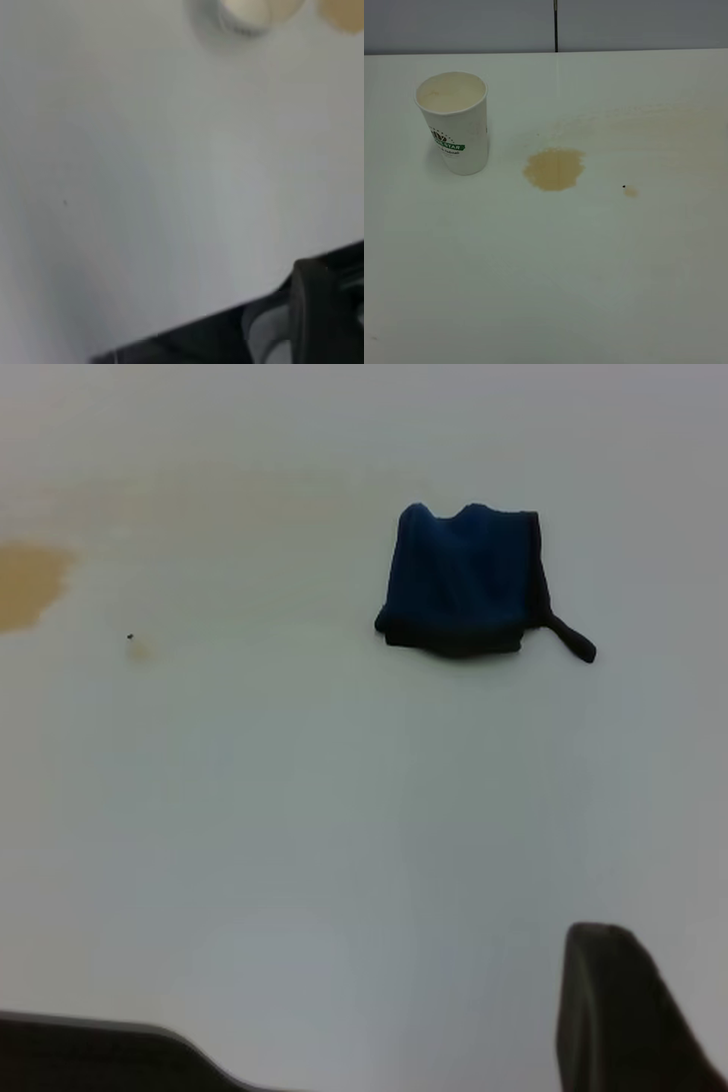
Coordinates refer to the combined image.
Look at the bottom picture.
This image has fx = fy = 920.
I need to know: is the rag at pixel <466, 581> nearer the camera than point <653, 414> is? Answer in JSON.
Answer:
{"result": true}
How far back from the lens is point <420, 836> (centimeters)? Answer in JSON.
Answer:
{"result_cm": 51.5}
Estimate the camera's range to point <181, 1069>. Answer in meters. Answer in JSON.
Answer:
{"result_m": 0.442}
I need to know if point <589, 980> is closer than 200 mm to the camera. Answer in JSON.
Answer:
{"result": true}
